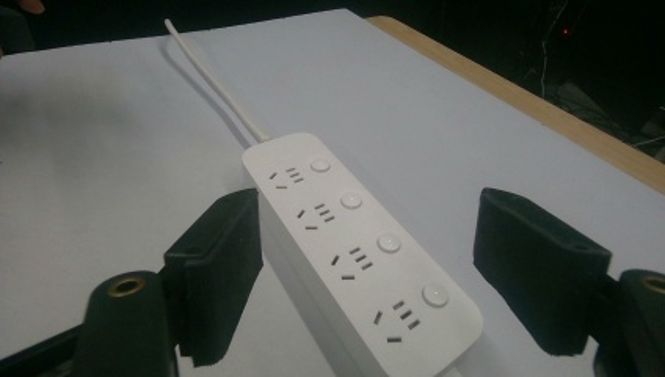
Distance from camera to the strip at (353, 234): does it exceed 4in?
yes
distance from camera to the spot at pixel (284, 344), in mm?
199mm, roughly.
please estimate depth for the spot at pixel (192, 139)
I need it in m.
0.322m, roughly.
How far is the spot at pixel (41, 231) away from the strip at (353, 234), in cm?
~21.8cm
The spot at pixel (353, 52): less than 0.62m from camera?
yes
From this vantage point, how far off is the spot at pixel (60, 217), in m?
Roughly 0.247m from the viewpoint.
